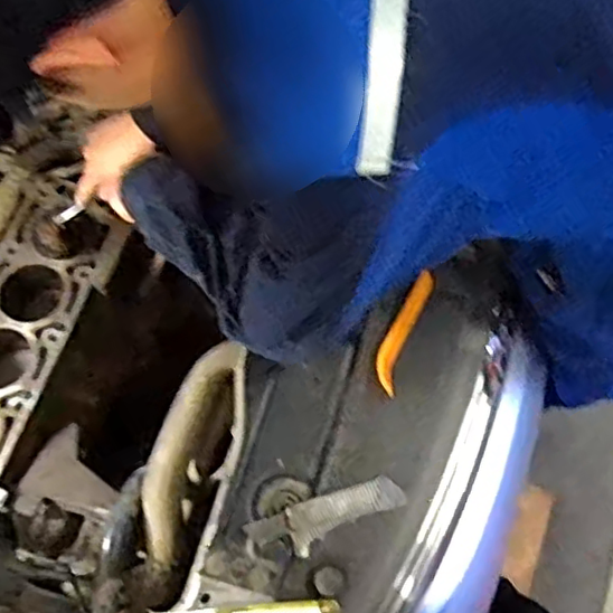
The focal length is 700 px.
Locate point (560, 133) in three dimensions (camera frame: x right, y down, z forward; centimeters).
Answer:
(17.3, -11.7, 46.7)

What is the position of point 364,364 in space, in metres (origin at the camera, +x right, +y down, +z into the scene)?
(0.060, 0.060, 0.728)

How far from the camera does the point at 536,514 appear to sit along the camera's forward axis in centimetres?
140.9

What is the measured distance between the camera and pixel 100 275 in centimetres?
95.3

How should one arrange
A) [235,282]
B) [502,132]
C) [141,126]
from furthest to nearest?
[141,126]
[235,282]
[502,132]

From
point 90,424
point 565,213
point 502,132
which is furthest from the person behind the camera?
point 90,424

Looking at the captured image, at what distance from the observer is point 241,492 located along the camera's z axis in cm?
66.8

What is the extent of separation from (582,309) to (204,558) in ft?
1.406

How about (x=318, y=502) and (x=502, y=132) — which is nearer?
(x=502, y=132)

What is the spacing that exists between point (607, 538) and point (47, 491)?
44.19 inches

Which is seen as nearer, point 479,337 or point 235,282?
point 235,282

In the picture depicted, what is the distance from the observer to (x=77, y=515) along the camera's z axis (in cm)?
86.5

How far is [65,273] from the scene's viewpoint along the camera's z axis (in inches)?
37.28

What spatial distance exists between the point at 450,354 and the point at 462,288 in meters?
0.074

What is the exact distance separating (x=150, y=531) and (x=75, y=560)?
171 millimetres

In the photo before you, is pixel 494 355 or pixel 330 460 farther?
pixel 494 355

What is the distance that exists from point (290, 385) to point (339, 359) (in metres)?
0.057

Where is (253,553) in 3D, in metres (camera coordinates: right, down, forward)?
(-0.048, 0.226, 0.645)

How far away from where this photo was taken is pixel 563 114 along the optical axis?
45.3 centimetres

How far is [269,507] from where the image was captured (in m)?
0.667

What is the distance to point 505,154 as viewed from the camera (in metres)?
0.486

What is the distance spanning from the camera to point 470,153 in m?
0.485

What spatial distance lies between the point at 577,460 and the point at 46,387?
3.540 feet
